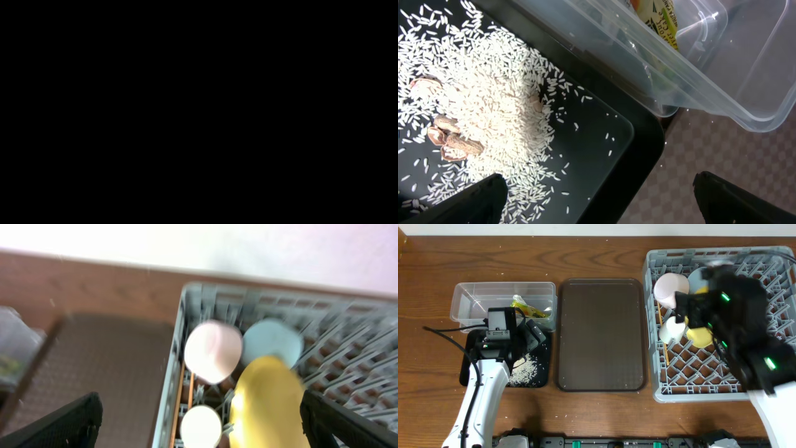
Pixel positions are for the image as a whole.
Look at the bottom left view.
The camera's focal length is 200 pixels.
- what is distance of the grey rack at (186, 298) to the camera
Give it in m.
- Depth: 0.428 meters.
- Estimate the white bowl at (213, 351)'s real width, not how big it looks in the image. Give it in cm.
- Around 10.8 centimeters across.
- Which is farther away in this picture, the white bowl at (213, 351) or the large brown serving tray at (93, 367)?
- Looks like the large brown serving tray.
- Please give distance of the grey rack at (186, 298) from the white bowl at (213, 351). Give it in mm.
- I get 148 millimeters.
